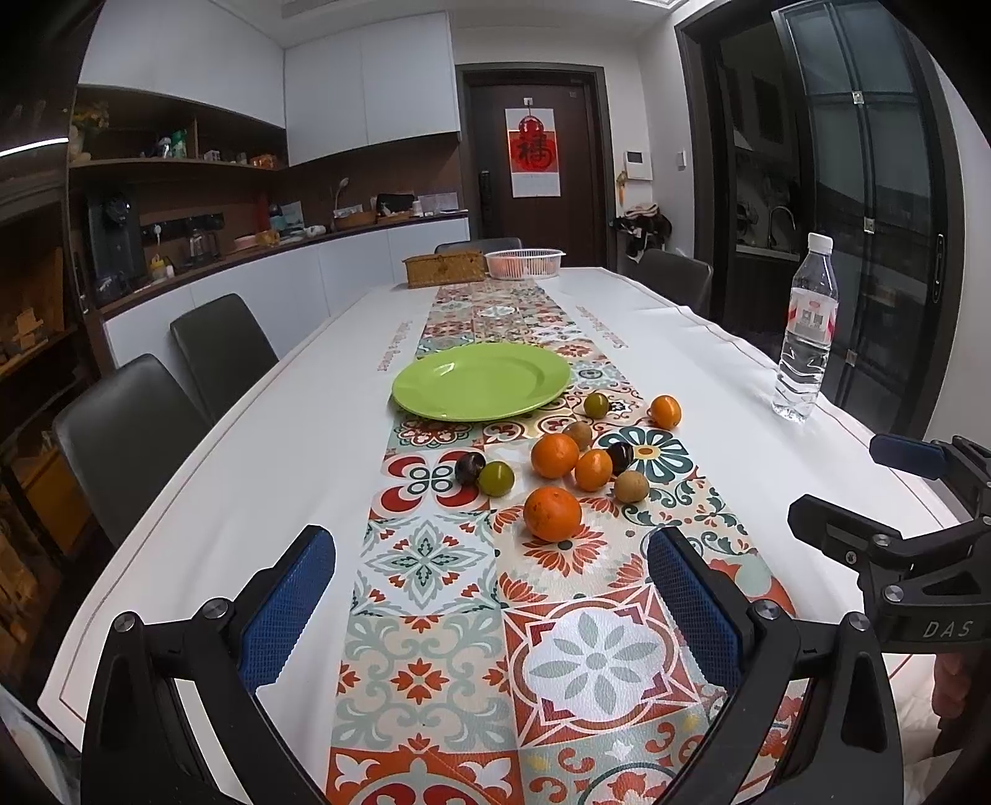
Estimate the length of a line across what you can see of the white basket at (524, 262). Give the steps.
Physical size ≈ 23.9 cm
Edge pixels: (487, 265), (561, 263)
Size in the image = √((561 − 487)² + (265 − 263)²) = 74 px
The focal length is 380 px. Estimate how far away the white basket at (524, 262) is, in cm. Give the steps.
Distance = focal length × physical size ÷ size in the image = 380 × 23.9 ÷ 74 = 122.7 cm
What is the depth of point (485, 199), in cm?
225.3
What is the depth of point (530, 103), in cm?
190.8
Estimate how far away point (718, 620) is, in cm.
6.4
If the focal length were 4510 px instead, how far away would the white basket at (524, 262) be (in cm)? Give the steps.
Distance = focal length × physical size ÷ size in the image = 4510 × 23.9 ÷ 74 = 1456.6 cm
